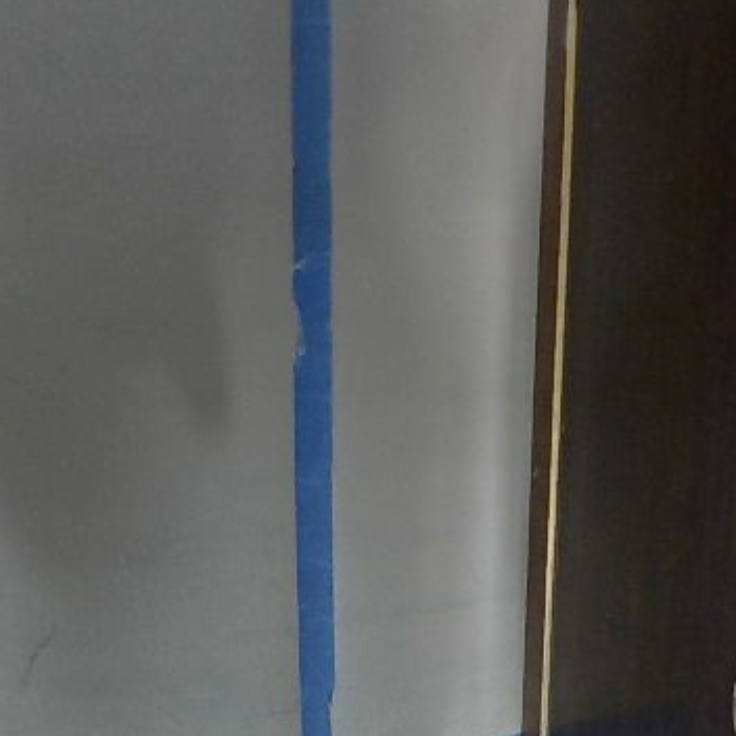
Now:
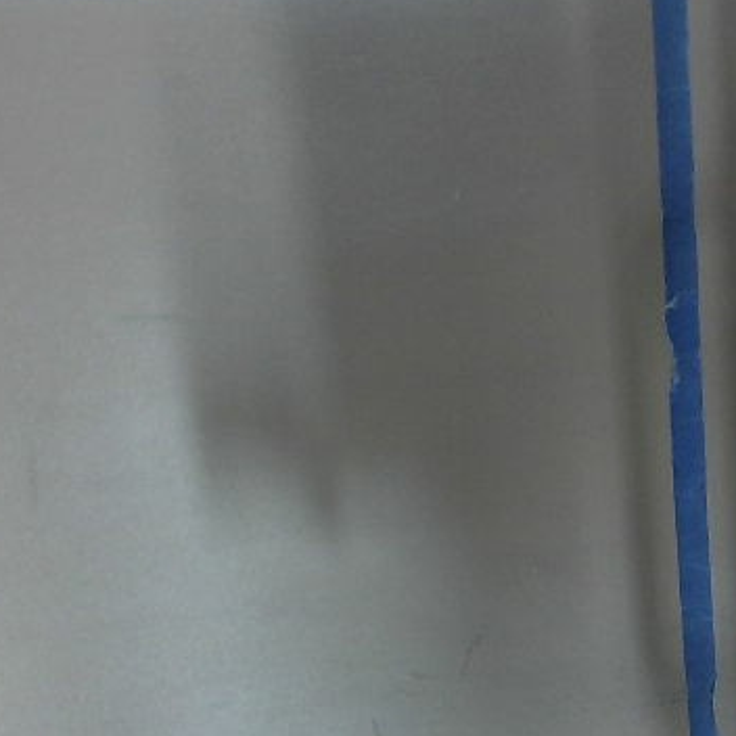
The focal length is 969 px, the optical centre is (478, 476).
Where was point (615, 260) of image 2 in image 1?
[236, 206]
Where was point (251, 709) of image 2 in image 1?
out of view
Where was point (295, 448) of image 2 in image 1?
out of view
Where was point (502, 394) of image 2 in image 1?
[88, 348]
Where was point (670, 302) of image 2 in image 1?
[298, 263]
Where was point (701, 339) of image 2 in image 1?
[332, 309]
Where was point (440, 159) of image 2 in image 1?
[15, 52]
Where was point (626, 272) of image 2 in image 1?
[248, 222]
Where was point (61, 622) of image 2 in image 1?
out of view
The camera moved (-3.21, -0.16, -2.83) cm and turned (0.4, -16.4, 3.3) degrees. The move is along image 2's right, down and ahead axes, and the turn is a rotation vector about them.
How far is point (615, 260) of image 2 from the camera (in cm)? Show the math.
Match in image 1: (236, 206)
Lens distortion: small
Without the rotation = (236, 206) rotated by (-0.4, 16.4, -3.3) degrees = (504, 228)
Parallax in x = 504 - 615 = -111 px
Pixels from centre = 504 - 478 = 26 px
Depth = (focal length * move right - pixels from centre * move ahead) / parallax = (969 * (-3.21) - 26 * (-2.83)) / (-111) = (-3110.49 - (-73.58)) / (-111) = -3036.91 / (-111) = 27.4 cm
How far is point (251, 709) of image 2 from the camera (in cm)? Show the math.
Match in image 1: out of view, so can't triangulate
Estimated depth: about 27.8 cm
